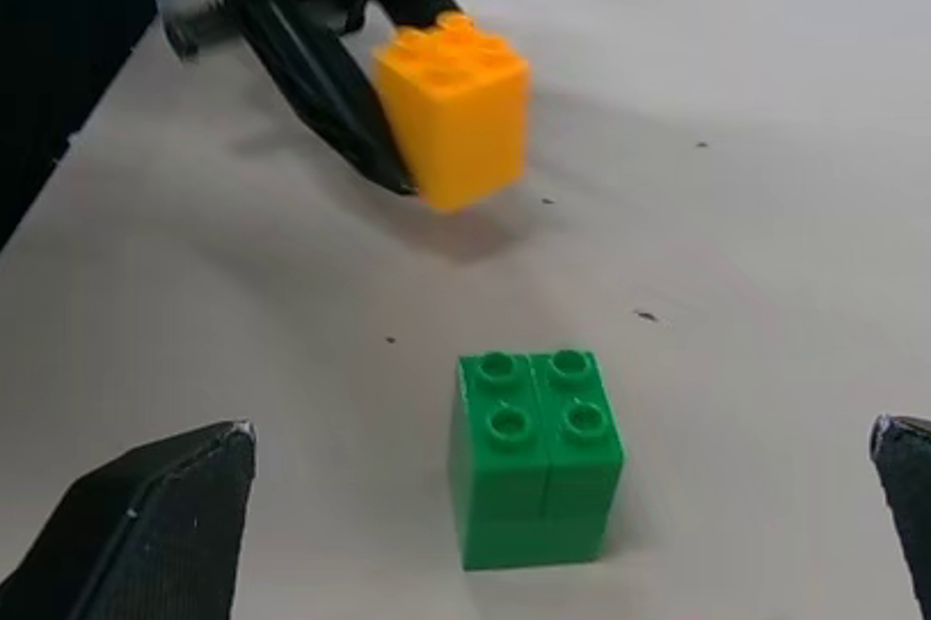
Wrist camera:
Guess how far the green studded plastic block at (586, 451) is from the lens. 18.2 centimetres.
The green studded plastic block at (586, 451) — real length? 3.6 centimetres.
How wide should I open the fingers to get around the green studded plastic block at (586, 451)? 1.4 centimetres.
